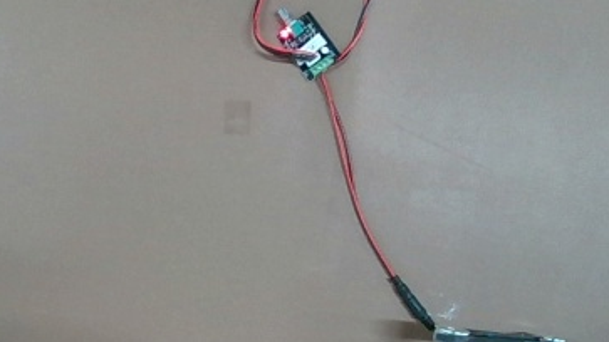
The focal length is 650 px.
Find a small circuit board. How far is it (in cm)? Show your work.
Pixel: (301, 34)
Opposite edges: (283, 10), (325, 69)
Size in pixels = √((325 − 283)² + (69 − 10)²) = 72 px
Actual size ≈ 6.3 cm
Depth = focal length × actual size ÷ size in pixels = 650 × 6.3 ÷ 72 = 56.9 cm
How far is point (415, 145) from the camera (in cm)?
57.7
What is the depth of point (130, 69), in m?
0.568
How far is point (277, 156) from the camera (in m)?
0.576
